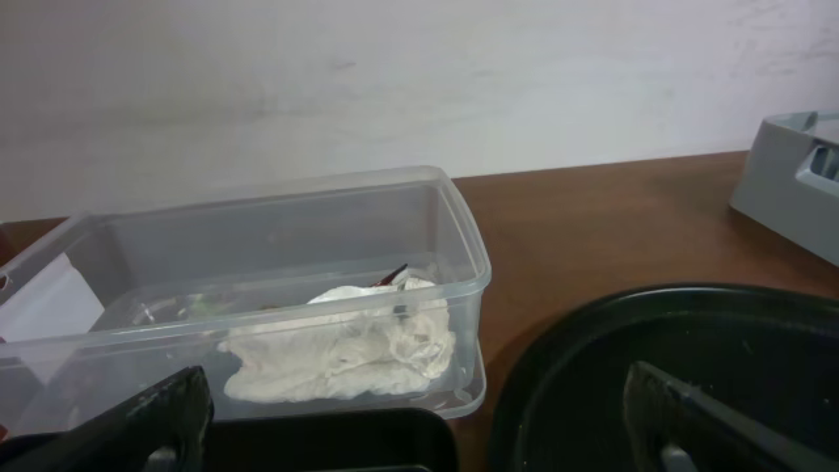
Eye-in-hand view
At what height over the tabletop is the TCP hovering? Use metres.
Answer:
About 0.171 metres
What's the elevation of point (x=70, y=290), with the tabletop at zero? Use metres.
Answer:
About 0.062 metres
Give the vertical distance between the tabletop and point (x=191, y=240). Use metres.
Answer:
About 0.058 metres
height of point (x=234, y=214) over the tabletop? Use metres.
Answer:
About 0.080 metres
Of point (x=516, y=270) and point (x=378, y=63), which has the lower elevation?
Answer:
Point (x=516, y=270)
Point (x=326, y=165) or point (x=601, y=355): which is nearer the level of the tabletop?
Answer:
Point (x=601, y=355)
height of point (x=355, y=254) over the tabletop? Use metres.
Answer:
About 0.021 metres
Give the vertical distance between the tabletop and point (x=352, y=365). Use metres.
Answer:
About 0.028 metres
